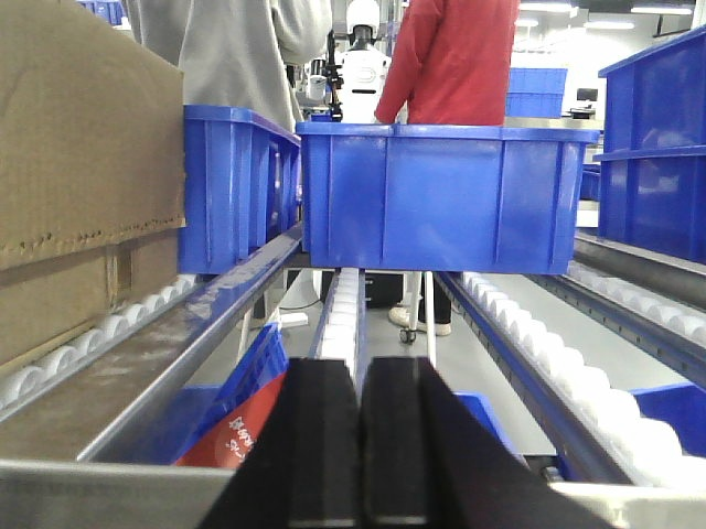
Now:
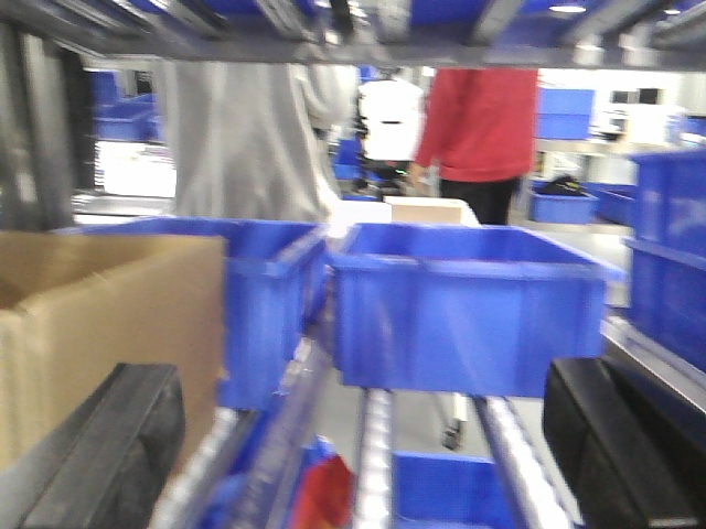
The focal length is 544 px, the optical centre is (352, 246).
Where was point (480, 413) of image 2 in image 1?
[449, 283]
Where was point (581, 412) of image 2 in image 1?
on the gripper
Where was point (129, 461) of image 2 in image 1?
on the gripper
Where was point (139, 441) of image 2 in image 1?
on the gripper
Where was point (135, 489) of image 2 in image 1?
on the gripper
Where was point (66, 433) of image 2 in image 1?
on the gripper
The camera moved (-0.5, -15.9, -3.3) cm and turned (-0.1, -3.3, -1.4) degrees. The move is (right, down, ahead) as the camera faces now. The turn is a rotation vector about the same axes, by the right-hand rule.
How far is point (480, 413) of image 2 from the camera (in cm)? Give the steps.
Match in image 1: (449, 283)
Lens distortion: small
With the camera's turn undone = (449, 283) rotated by (0.1, 3.3, 1.4) degrees = (481, 285)
Parallax in y = 285 - 413 = -128 px
Pixels from centre = 285 - 246 = 39 px
Depth = (focal length × move down - pixels from centre × move ahead) / parallax = (544 × (-15.9) - 39 × (-3.3)) / (-128) = (-8649.6 - (-128.7)) / (-128) = -8520.9 / (-128) = 66.6 cm
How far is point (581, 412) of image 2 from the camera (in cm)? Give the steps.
Match in image 1: it moves with the camera, so can't triangulate
Estimated depth ≈ 10.1 cm
